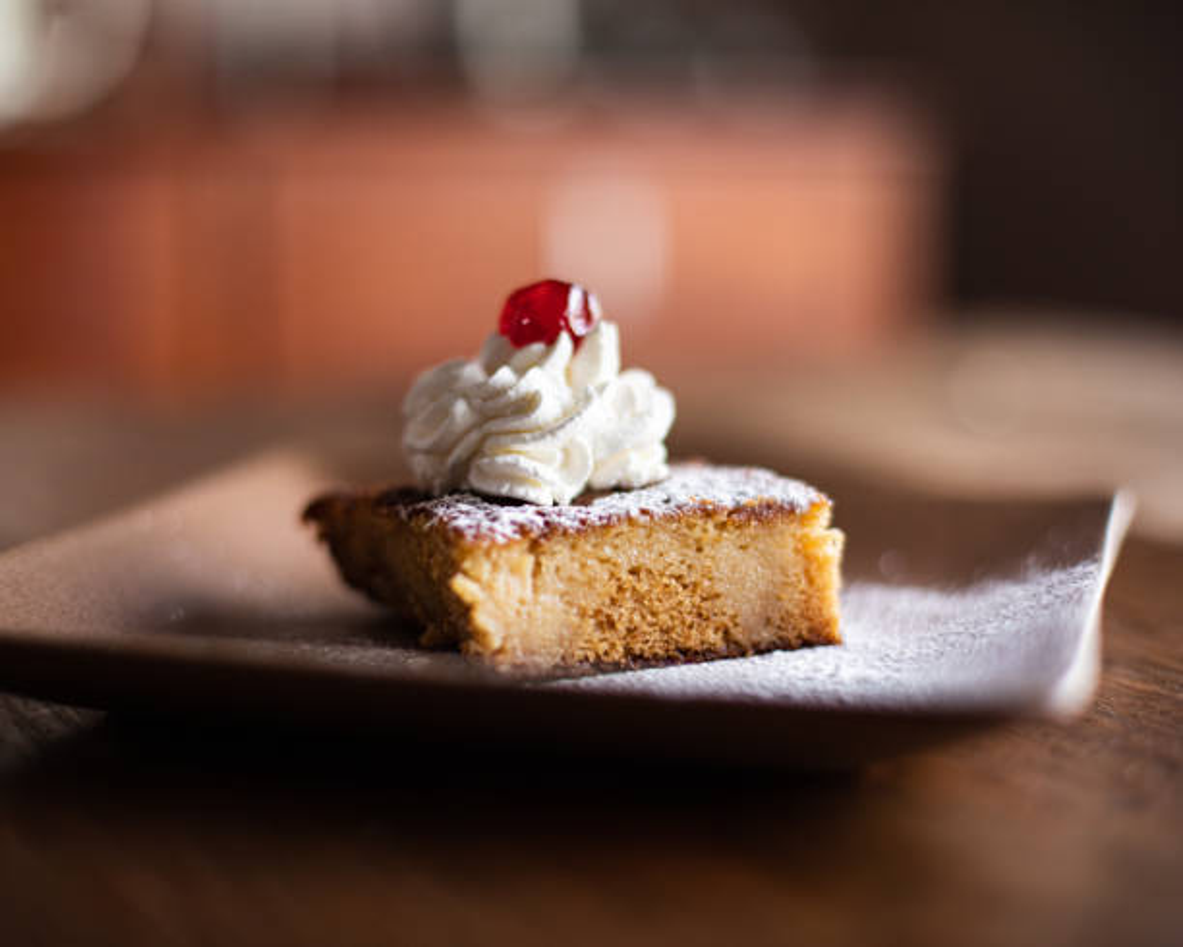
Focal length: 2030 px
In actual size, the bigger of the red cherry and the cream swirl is the cream swirl.
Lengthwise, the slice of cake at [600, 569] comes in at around 3.5 in.
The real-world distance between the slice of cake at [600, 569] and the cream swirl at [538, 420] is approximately 1.3 in.
